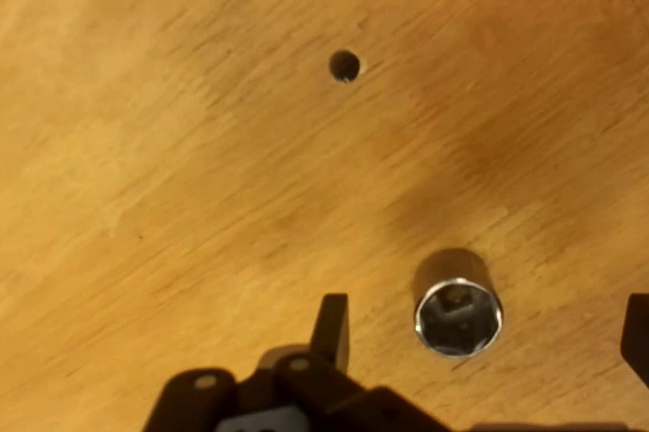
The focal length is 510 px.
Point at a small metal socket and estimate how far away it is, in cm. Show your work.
Location: (457, 300)
Endpoints: (454, 248), (461, 357)
Size in the image = √((461 - 454)² + (357 - 248)²) = 109 px
Actual size ≈ 3.6 cm
Depth = focal length × actual size / size in the image = 510 × 3.6 / 109 = 16.8 cm
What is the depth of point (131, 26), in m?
0.158
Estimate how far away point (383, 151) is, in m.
0.167
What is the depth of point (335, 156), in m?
0.169
